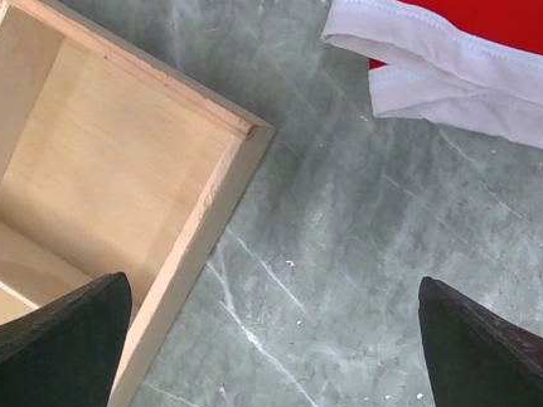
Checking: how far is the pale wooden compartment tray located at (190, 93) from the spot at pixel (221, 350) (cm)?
13.3cm
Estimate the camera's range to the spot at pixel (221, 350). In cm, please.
27.5cm
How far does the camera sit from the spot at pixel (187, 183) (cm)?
26.3cm
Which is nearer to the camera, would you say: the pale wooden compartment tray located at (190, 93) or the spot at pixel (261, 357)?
the pale wooden compartment tray located at (190, 93)
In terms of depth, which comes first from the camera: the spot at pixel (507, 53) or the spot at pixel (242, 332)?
the spot at pixel (507, 53)
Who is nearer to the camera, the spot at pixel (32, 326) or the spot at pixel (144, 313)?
the spot at pixel (32, 326)
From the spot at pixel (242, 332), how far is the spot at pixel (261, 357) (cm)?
1.6cm
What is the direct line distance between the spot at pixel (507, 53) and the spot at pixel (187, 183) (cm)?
15.2cm
